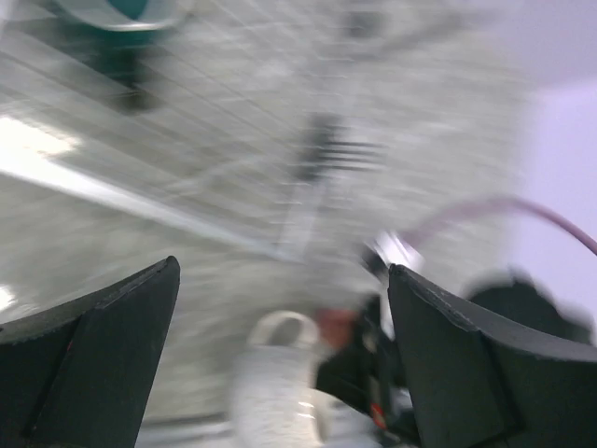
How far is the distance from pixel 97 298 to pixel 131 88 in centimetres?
32.7

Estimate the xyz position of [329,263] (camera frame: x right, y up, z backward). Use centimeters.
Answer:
(4.8, -5.5, -54.0)

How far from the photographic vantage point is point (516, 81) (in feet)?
2.871

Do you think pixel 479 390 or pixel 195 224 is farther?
pixel 195 224

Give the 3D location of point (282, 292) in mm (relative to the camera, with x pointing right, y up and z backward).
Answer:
(-20, -89, -490)

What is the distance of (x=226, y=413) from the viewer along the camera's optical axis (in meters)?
0.445

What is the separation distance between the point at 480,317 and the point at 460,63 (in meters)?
0.805

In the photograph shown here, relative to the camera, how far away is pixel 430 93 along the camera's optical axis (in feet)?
2.244

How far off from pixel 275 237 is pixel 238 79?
20.0 cm

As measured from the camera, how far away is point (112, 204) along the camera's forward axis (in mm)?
358

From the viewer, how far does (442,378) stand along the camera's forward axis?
93 mm

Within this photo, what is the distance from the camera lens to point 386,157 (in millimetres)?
612

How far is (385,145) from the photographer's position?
1.997 feet

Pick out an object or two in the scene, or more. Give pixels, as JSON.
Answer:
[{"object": "dark green cup", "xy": [121, 14]}, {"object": "cream cup", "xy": [275, 392]}]

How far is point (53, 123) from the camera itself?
1.069 ft

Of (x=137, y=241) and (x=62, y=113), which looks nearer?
(x=62, y=113)

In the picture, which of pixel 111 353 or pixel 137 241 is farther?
pixel 137 241

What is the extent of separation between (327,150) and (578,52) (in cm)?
62.5
